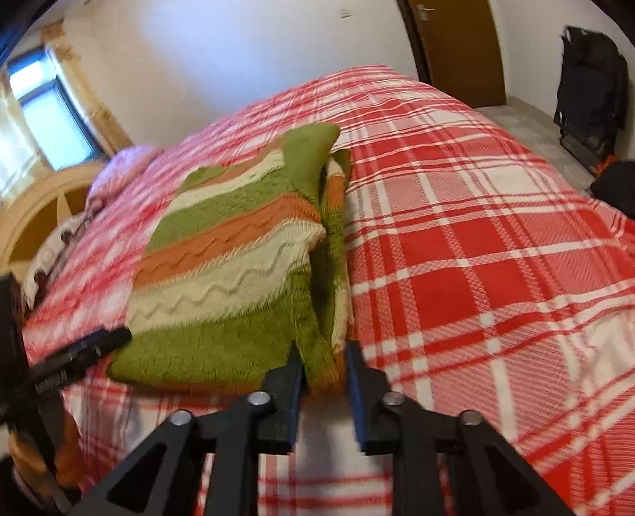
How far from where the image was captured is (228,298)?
0.143 metres

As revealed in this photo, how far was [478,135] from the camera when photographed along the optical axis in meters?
0.228

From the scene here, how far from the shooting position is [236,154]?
18.27 inches

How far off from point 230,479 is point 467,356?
0.111 metres

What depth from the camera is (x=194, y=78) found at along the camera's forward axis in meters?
1.623

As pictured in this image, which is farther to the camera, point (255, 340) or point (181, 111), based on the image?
point (181, 111)

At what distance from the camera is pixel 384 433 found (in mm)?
62

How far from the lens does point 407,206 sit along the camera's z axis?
190 mm

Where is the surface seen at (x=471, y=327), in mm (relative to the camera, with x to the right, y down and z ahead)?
(77, 34, 111)

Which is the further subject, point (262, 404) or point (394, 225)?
point (394, 225)

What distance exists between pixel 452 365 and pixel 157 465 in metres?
0.124

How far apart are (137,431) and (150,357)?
71mm

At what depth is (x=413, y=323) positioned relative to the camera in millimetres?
127

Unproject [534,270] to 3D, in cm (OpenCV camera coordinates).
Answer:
(12.8, 0.4, 11.4)

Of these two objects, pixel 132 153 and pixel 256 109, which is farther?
pixel 132 153

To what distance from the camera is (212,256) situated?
0.168m

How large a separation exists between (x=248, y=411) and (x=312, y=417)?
0.064m

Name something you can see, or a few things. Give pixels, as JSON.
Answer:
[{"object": "wooden headboard", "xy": [37, 218]}]
